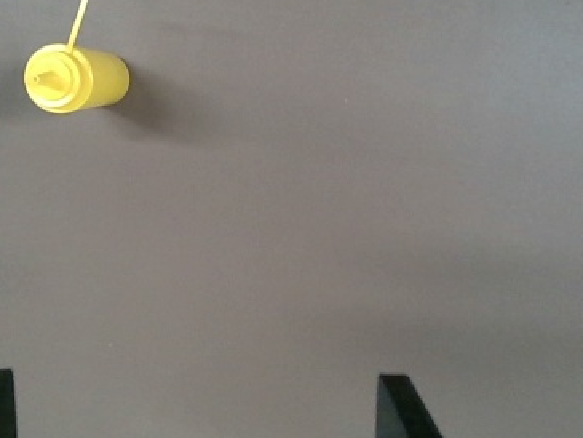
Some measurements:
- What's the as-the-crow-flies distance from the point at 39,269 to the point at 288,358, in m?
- The vector from the point at 39,269 to the point at 288,358 has a length of 0.251 metres.
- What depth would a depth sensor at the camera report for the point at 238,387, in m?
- From the lens, the point at 238,387 is about 0.611 metres away.
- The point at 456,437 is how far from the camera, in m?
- The point at 456,437 is at a depth of 0.638 metres.
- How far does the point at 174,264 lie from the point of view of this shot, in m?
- The depth of the point at 174,264 is 0.580 metres.
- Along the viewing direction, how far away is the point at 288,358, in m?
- The camera sees the point at 288,358 at a depth of 0.608 metres.
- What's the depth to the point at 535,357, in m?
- The photo places the point at 535,357 at a depth of 0.626 metres.
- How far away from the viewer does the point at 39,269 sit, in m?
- The range from the camera to the point at 39,269 is 0.571 metres.
